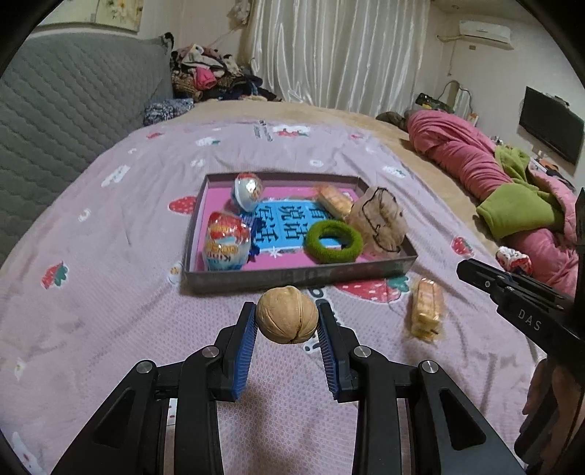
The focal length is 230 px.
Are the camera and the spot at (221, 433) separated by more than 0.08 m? Yes.
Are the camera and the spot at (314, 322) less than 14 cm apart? Yes.
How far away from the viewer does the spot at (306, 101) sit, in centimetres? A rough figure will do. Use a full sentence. The distance from the camera to the spot at (306, 101) is 209 cm.
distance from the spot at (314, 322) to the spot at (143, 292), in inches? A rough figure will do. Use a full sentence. The direct distance between the spot at (314, 322) and the spot at (143, 292) works out to 9 in.
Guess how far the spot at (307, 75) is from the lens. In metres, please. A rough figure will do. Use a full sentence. Seen from the camera, the spot at (307, 75) lies at a depth of 1.91 m.
